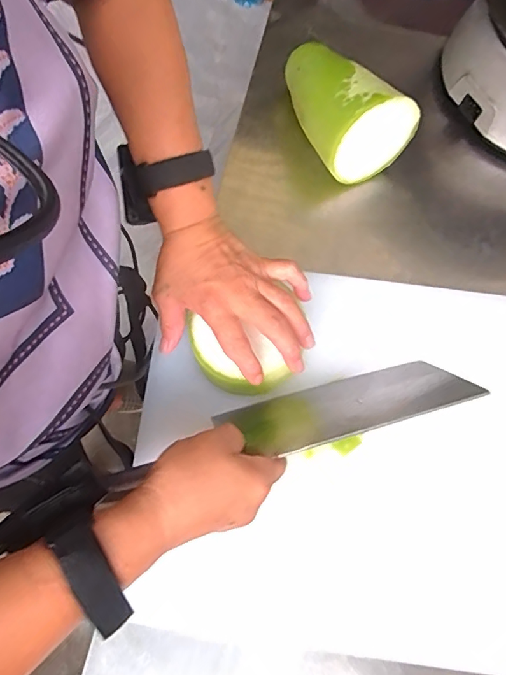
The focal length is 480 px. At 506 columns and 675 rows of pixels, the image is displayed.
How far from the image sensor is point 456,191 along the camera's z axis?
62.5 cm

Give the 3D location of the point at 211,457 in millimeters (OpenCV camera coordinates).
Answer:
(-28, 77, 315)

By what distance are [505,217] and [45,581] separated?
0.590 m

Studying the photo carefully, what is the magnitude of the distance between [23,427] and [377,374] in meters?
0.323

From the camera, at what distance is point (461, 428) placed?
1.565 ft

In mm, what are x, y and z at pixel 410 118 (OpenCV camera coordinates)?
(162, -229, 505)

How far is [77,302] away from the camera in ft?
0.937

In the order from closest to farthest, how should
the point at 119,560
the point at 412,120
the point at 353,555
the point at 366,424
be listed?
the point at 119,560 → the point at 366,424 → the point at 353,555 → the point at 412,120

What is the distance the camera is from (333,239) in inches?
21.24

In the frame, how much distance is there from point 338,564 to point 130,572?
22.5cm

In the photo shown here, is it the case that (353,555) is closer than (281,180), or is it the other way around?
(353,555)

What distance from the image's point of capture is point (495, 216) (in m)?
0.586

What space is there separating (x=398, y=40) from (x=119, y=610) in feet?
2.358

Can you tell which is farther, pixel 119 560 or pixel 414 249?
pixel 414 249

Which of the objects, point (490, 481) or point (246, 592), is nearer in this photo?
point (246, 592)

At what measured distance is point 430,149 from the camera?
64.7 centimetres

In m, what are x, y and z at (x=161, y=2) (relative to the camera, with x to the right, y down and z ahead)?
(-0.066, -0.239, 0.324)

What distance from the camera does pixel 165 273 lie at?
0.394 meters

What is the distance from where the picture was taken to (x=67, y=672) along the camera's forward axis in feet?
3.440

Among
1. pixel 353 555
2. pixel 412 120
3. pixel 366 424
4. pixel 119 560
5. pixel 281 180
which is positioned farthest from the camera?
pixel 281 180

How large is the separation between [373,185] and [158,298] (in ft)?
1.046

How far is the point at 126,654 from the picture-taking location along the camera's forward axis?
40.2cm

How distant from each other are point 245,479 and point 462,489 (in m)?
0.248
